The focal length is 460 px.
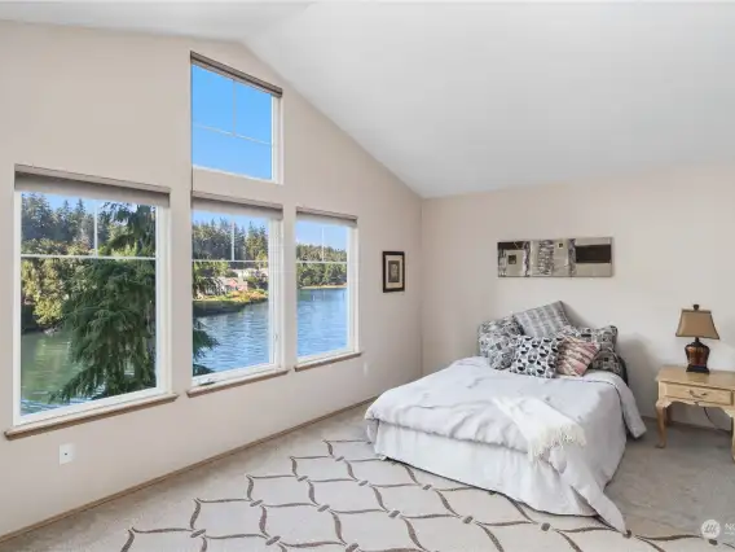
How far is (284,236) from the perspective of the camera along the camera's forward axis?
4031mm

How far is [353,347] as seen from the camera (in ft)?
15.9

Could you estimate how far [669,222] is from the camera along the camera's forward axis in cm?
409

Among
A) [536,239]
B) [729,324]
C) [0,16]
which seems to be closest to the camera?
[0,16]

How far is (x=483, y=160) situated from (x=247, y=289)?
261 cm

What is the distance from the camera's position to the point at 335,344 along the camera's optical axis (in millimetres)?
4713

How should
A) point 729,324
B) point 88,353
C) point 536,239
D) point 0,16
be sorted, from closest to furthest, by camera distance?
point 0,16, point 88,353, point 729,324, point 536,239

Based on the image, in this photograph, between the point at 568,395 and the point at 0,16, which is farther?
the point at 568,395

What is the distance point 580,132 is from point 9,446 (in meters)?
4.47

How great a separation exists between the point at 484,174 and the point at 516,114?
1.10m

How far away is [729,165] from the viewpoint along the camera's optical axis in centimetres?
384

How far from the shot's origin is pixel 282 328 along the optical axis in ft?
13.3

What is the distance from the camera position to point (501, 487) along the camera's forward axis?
2.86 metres

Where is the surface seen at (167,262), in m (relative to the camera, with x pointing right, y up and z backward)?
(-1.39, 0.10, -3.28)

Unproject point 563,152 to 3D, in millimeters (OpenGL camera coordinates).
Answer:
(1802, 1135, -4183)

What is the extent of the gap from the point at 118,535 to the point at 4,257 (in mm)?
1593

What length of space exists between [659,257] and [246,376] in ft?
12.5

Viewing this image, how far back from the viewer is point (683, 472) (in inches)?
123

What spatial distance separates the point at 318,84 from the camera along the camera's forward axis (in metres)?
4.03

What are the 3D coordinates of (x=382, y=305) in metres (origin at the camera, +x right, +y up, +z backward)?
(0.17, -0.32, -5.14)

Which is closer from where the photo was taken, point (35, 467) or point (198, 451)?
point (35, 467)

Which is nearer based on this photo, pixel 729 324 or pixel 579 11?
pixel 579 11

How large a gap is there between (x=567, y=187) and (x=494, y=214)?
31.9 inches
